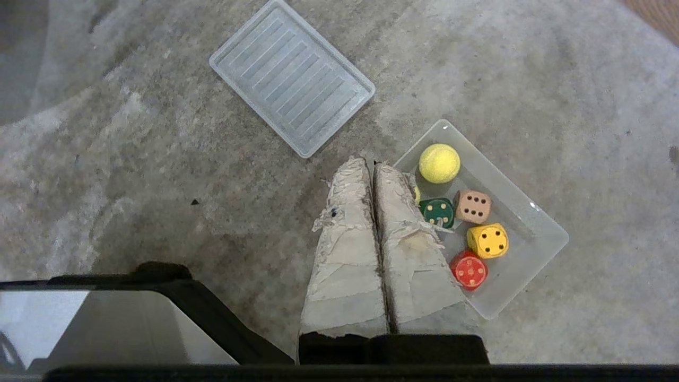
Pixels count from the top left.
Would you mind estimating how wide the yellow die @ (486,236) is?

59 mm

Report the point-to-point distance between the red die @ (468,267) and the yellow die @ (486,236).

55 mm

